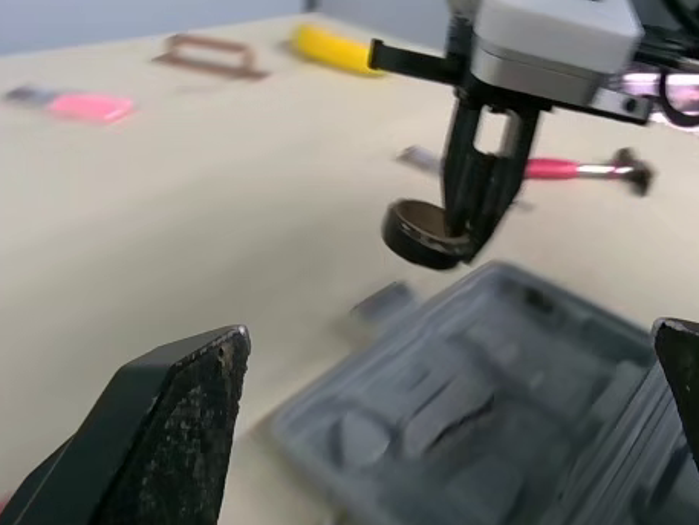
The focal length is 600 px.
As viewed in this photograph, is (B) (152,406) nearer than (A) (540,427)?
Yes

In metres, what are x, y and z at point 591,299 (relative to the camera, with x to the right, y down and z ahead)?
(0.154, 0.023, 0.373)

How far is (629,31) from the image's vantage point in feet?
0.545

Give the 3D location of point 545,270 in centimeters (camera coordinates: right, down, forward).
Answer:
(13.2, 0.5, 39.8)

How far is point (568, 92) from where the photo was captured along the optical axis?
0.184m

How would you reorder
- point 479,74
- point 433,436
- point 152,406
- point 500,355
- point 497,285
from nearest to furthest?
point 152,406 → point 479,74 → point 433,436 → point 500,355 → point 497,285

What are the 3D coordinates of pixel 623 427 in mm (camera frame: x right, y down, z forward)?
(125, 75, 263)

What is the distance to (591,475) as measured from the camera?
0.786 ft

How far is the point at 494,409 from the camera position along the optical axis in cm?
27.7

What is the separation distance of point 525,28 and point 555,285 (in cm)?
22.0

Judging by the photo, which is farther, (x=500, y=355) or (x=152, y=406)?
(x=500, y=355)

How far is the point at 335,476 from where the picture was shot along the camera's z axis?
23.8 cm

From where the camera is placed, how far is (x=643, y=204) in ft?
1.649

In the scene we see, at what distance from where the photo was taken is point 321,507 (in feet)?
0.772

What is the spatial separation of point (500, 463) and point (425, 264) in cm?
9.2

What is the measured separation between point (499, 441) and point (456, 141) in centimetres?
13.4

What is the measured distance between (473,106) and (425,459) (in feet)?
0.494

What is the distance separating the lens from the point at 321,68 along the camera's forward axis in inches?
29.50

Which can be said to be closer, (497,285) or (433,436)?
(433,436)

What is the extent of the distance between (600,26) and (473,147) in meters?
0.095

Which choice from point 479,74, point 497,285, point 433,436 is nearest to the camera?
point 479,74

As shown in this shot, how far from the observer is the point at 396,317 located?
326 millimetres

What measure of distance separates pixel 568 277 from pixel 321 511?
0.239 meters
